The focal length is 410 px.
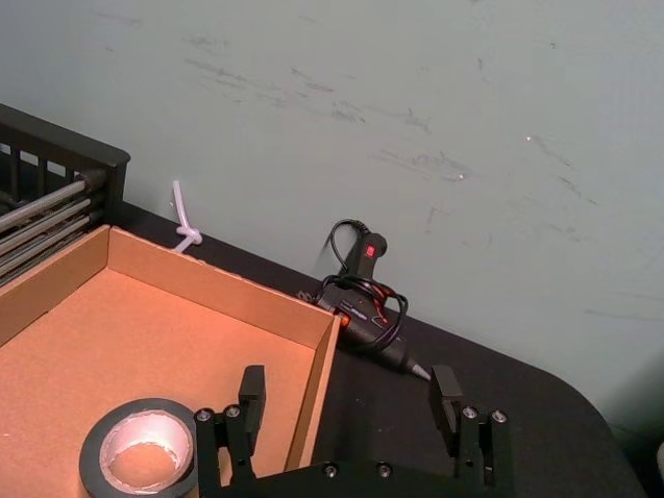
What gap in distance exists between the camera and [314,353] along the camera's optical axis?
13.32 inches

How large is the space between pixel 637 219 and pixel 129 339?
1.439 feet

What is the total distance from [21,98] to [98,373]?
0.33m

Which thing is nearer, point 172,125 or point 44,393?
point 44,393

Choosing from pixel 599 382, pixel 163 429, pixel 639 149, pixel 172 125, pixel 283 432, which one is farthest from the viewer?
pixel 599 382

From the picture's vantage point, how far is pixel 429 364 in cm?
37.7

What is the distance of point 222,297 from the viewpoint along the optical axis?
0.33m

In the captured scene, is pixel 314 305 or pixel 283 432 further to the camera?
pixel 314 305

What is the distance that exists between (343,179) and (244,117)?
0.357 ft

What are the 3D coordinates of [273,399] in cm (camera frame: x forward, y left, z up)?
(28.5, 4.1, -10.5)

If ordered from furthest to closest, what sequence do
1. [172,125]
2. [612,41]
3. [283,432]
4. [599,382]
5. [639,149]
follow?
1. [599,382]
2. [172,125]
3. [639,149]
4. [612,41]
5. [283,432]

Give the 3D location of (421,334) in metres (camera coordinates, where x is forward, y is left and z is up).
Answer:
(0.411, -0.090, -0.087)

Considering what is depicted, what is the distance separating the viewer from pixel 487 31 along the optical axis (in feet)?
1.06

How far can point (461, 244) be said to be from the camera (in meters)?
0.40

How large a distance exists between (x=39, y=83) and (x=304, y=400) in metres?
0.41

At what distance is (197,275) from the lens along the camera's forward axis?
329 mm

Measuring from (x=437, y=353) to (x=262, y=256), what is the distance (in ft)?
0.68

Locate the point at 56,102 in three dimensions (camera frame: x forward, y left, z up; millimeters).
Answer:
(415, 278, 148)

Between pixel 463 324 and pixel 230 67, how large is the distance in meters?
0.35

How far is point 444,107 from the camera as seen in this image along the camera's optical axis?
0.35 meters

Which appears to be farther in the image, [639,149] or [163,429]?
[639,149]

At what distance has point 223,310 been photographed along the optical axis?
340 millimetres

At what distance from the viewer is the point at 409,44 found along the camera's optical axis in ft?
1.10
